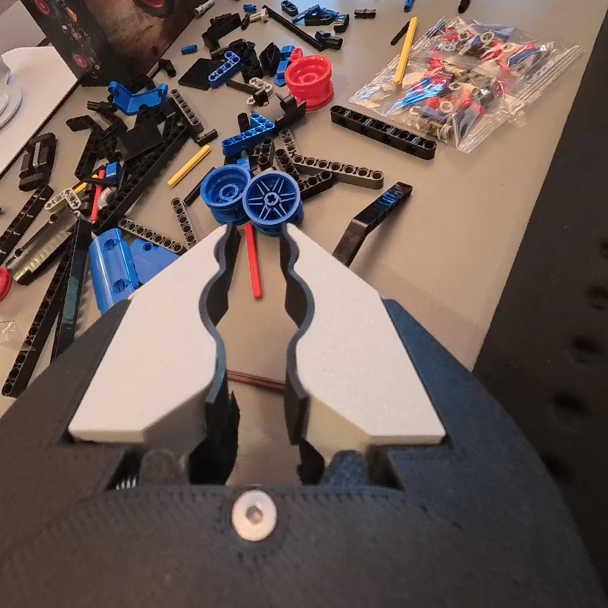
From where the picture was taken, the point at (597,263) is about 150 mm away.
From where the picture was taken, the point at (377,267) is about 184 mm away.
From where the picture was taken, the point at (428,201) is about 194 mm away.
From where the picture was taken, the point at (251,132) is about 218 mm away.
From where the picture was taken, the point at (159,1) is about 270 mm away.
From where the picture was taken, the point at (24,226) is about 232 mm away.
